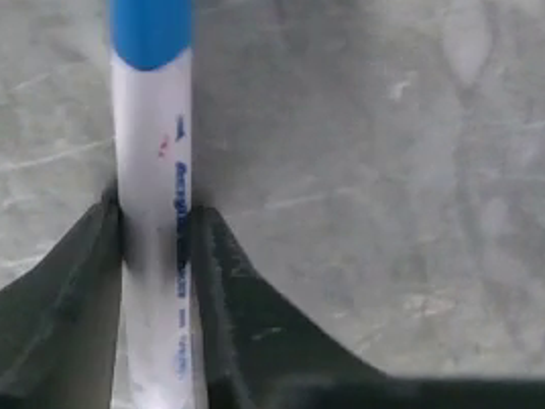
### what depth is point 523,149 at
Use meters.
0.146 meters

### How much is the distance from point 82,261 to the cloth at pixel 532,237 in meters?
Not in frame

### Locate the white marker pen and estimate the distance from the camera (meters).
155,143, 0.129 meters

